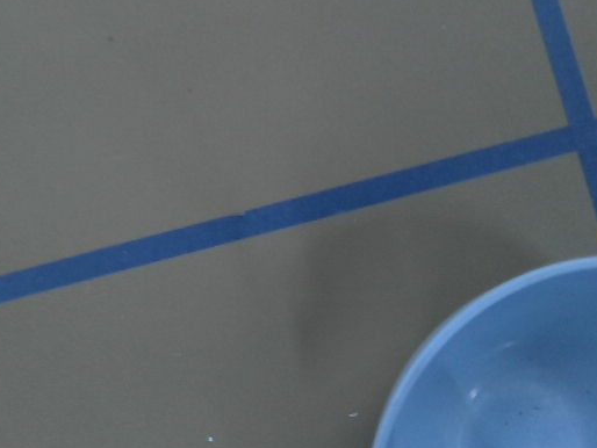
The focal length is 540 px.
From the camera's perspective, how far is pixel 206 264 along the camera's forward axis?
7.84 inches

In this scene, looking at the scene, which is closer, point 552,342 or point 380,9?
point 552,342

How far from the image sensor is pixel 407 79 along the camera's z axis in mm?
203

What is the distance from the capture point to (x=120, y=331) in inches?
7.80

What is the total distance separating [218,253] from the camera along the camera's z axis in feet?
0.65

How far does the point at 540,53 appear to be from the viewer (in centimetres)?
20.4

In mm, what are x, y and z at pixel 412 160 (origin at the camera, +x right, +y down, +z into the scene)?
(43, -24, 201)

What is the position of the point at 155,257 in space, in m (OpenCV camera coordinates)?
(-0.053, 0.012, 0.199)

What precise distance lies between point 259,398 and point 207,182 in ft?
0.27

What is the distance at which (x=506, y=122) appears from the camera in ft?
0.66

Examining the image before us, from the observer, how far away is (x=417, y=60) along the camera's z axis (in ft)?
0.67

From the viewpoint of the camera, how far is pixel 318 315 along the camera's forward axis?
0.20 meters

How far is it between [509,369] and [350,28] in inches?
5.38

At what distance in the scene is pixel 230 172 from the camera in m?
0.20

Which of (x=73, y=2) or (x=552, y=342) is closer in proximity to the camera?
(x=552, y=342)

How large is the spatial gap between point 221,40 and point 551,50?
0.409ft

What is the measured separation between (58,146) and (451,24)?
155 millimetres

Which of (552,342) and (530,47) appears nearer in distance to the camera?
(552,342)

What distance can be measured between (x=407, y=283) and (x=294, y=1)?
11.5 centimetres

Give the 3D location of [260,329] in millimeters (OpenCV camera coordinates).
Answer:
(-14, 39, 198)

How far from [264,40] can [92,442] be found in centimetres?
16.2
